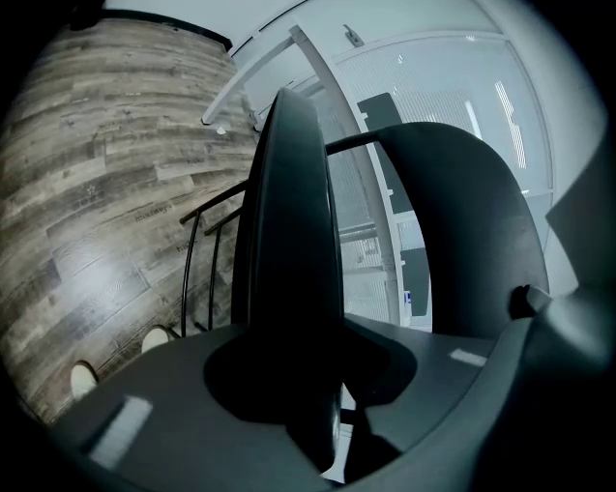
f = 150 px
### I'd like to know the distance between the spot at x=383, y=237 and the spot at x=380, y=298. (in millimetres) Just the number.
1098

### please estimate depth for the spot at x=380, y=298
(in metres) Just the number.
1.346

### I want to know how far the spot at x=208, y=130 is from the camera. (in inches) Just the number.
25.0

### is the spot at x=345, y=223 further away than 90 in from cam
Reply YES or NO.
NO

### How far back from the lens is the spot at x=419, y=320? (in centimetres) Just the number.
123.4

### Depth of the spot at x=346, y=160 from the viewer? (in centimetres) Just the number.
89.3

